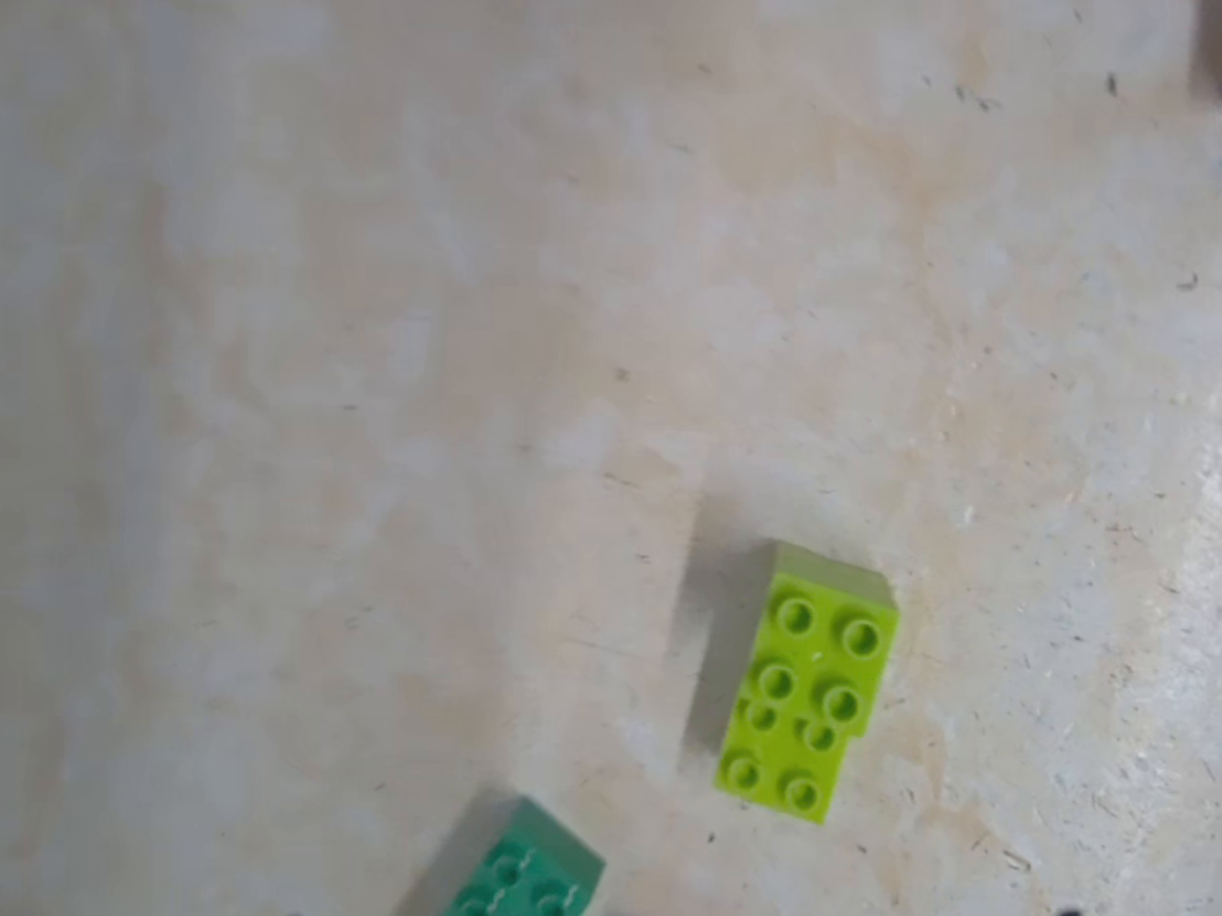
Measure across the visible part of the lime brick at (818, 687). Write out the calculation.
Actual span ≈ 3.1 cm
Opposite edges: (749, 669), (874, 703)
Span in the image = √((874 − 749)² + (703 − 669)²) = 130 px
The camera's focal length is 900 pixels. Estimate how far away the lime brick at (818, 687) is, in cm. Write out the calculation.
Distance = focal length × actual span / span in the image = 900 × 3.1 / 130 = 21.5 cm
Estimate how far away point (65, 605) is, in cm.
27.6
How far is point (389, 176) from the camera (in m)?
0.248
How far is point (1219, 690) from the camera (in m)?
0.236
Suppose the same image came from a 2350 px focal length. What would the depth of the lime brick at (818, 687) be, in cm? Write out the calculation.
Distance = focal length × actual span / span in the image = 2350 × 3.1 / 130 = 56.0 cm
